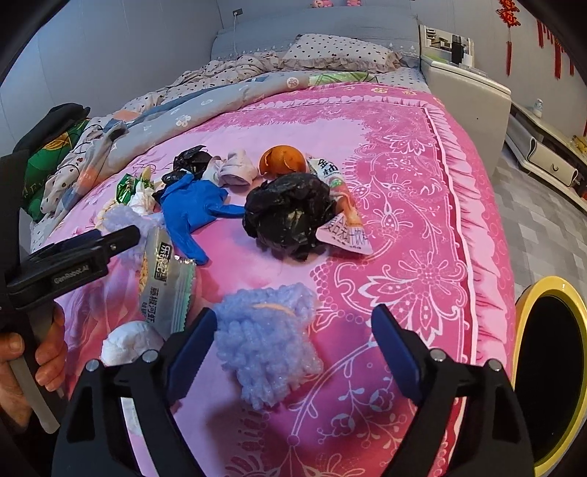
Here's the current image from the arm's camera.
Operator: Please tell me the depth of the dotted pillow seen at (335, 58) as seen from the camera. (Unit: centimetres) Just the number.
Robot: 104
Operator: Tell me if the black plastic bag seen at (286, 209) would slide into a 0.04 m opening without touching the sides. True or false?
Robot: false
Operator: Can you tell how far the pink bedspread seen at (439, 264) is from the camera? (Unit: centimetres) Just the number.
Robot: 15
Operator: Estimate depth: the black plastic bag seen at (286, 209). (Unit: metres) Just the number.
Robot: 0.15
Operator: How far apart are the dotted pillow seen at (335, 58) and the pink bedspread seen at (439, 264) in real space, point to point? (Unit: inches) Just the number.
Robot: 60
